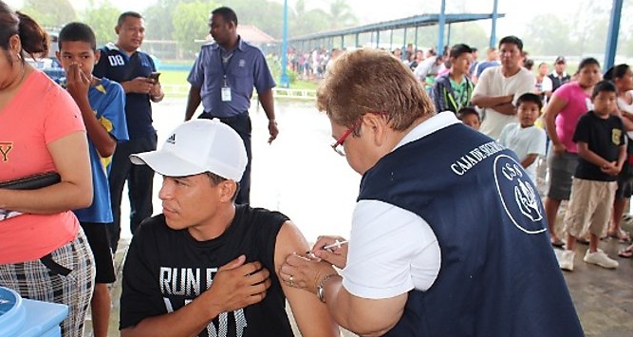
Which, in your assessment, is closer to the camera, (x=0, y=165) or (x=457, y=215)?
(x=457, y=215)

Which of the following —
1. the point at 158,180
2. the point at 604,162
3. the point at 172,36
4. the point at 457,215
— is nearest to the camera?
the point at 457,215

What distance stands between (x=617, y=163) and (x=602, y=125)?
31 cm

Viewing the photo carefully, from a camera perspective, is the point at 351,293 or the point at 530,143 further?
the point at 530,143

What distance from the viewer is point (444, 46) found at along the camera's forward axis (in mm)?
13238

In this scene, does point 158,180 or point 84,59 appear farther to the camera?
point 158,180

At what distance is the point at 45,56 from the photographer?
2.01 m

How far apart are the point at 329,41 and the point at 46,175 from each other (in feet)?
97.5

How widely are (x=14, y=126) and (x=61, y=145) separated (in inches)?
5.5

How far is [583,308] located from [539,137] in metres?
1.25

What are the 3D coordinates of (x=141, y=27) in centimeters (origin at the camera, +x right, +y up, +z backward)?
(-119, 96, -370)

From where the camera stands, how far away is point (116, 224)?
11.9 feet

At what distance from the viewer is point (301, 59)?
3016 centimetres

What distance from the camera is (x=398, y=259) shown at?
1084 millimetres

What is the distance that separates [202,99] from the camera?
466 centimetres

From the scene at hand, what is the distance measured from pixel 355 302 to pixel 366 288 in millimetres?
49

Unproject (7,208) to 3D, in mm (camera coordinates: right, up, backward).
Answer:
(-881, -114, -1541)

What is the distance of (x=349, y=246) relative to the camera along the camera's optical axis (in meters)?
1.17

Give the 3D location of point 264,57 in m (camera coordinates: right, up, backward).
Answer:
(-0.45, 0.96, -4.73)

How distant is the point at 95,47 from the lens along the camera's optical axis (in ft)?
8.97

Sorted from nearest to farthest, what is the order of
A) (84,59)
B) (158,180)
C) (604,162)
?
(84,59), (604,162), (158,180)

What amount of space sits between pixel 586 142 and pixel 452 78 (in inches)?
44.8

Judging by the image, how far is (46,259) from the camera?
170 cm
